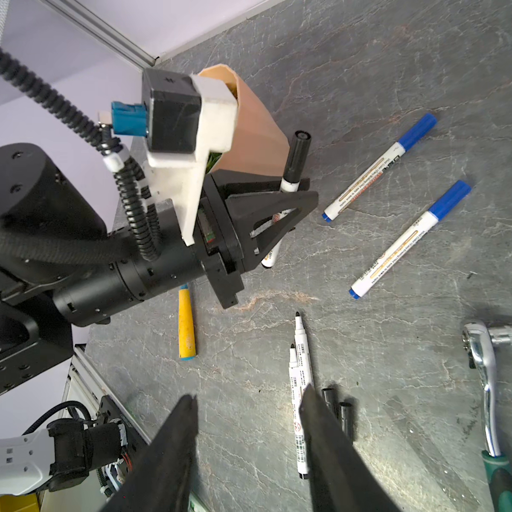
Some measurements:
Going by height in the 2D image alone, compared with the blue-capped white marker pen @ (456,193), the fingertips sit lower.
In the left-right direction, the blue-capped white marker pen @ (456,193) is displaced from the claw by 7.2 inches to the right.
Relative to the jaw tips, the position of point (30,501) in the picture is lower.
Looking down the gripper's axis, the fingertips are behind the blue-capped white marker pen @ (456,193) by 7.1 inches.
